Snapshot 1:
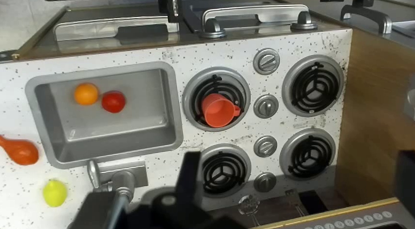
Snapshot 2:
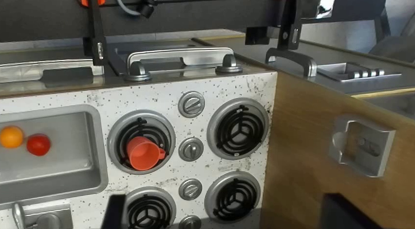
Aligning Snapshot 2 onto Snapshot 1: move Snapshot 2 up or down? up
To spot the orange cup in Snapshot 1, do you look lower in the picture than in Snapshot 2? no
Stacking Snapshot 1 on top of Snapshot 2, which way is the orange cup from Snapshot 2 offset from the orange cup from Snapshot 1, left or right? left
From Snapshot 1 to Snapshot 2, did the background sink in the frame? yes
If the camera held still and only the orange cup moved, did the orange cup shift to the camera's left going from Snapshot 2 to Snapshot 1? no
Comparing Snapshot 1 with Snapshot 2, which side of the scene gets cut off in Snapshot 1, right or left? right
